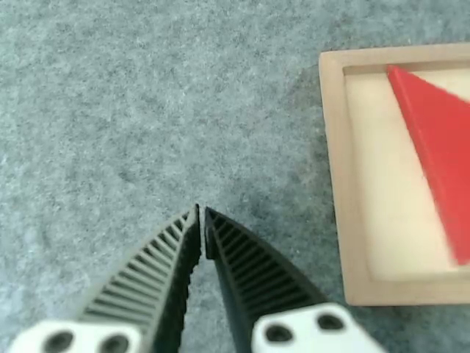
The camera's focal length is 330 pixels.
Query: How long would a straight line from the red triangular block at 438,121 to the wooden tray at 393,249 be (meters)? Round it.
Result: 0.06 m
